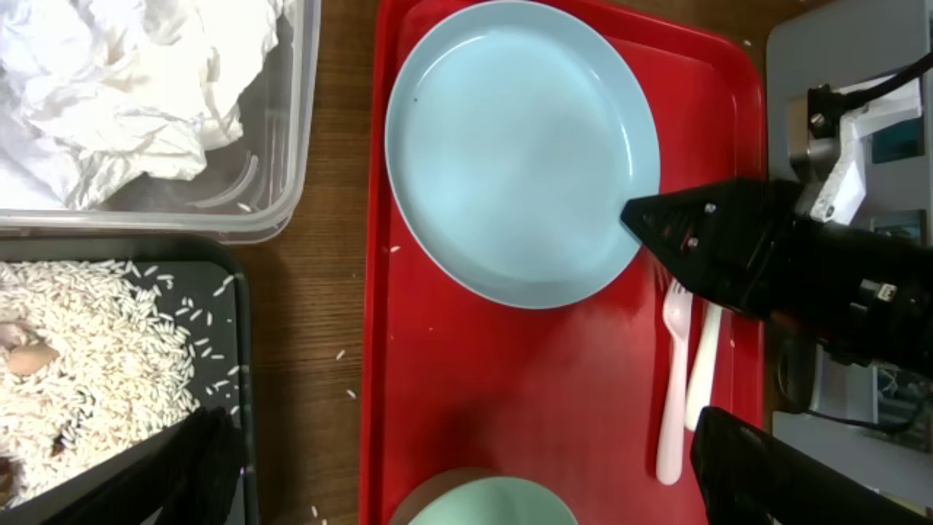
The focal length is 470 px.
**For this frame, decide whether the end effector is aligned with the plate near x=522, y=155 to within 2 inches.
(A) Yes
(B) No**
(A) Yes

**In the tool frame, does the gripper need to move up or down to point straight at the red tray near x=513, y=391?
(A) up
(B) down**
(B) down

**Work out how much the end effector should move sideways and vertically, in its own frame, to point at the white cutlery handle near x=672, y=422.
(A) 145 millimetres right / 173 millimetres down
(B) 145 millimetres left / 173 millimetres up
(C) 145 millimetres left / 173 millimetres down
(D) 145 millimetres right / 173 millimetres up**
(A) 145 millimetres right / 173 millimetres down

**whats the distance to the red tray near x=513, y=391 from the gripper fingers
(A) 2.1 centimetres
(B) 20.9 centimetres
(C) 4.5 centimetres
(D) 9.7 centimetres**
(B) 20.9 centimetres

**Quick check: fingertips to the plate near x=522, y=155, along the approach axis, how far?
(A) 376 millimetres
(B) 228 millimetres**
(B) 228 millimetres

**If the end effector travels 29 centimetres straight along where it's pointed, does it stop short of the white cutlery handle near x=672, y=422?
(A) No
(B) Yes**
(A) No

